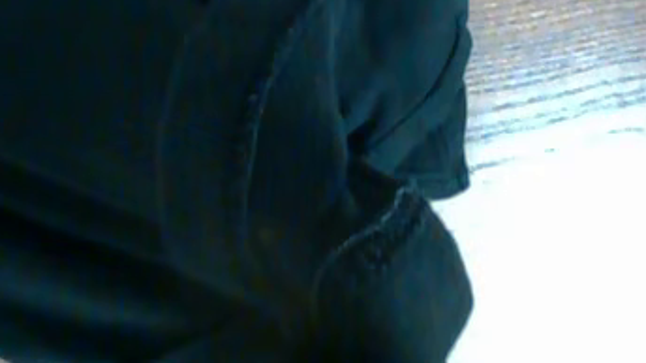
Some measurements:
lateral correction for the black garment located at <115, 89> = left by 0.07 m
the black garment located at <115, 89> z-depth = 0.16 m
